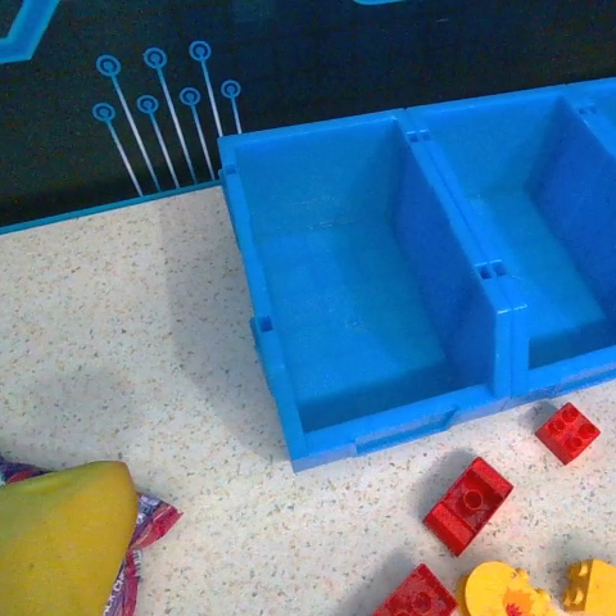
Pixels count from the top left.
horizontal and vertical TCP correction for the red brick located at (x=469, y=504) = 0.061 m right, 0.204 m down
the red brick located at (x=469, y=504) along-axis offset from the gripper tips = 0.177 m
